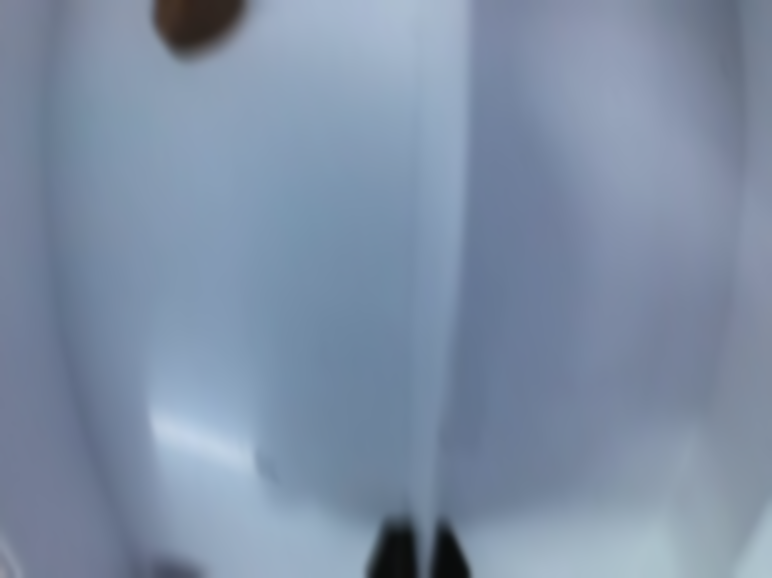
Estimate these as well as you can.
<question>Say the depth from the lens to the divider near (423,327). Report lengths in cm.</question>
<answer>About 8.5 cm.</answer>
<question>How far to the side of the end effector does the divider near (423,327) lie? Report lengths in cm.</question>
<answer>Right: 0.1 cm.</answer>
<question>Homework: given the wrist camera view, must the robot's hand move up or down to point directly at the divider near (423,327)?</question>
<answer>Up.</answer>
